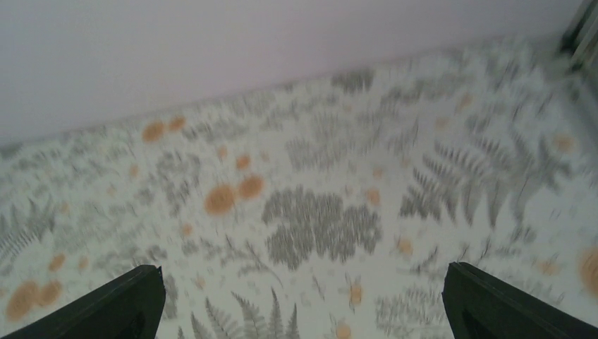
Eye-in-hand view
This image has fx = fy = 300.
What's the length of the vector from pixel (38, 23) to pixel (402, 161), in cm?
42.7 centimetres

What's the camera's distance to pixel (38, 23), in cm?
33.3 centimetres

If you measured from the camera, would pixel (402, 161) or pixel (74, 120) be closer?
Pixel (402, 161)

